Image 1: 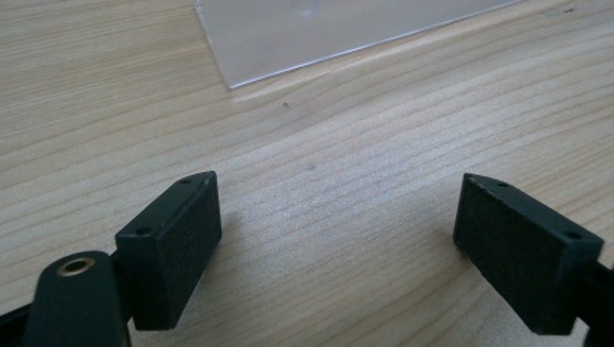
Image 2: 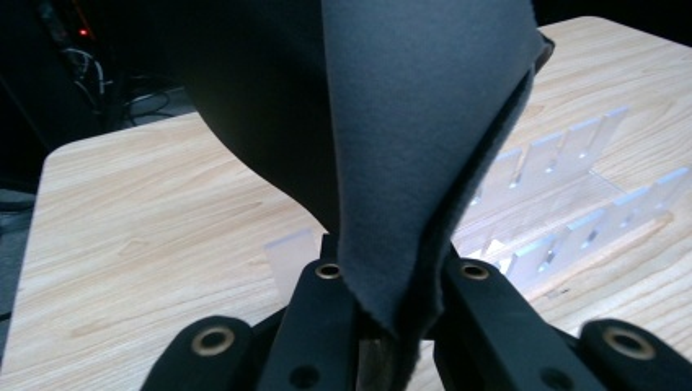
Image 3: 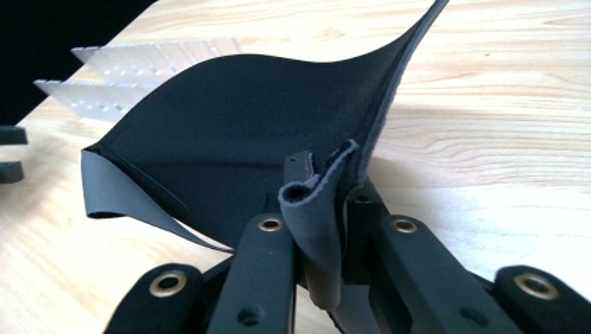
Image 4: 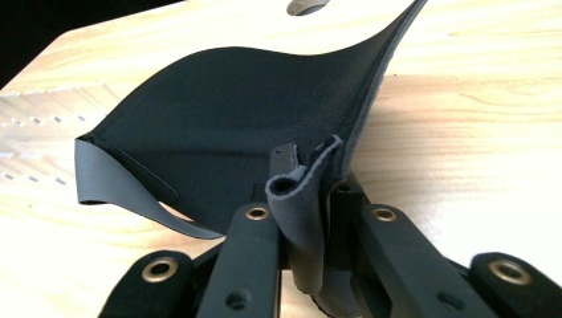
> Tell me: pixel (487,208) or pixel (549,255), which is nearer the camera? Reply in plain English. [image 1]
When pixel (487,208) and pixel (549,255) are compared by distance to the camera, the closer is pixel (549,255).
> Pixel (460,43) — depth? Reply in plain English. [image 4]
The distance between the lens and pixel (460,43) is 201 mm.
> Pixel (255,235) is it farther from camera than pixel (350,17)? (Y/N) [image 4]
N.
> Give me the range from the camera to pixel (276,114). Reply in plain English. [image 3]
Seen from the camera, pixel (276,114) lies at a depth of 202 mm.
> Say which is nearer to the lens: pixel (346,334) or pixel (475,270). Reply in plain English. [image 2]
Between pixel (346,334) and pixel (475,270), the one that comes first in depth is pixel (346,334).
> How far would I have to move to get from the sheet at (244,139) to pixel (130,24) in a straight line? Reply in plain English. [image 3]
The distance from the sheet at (244,139) to pixel (130,24) is 566 mm.
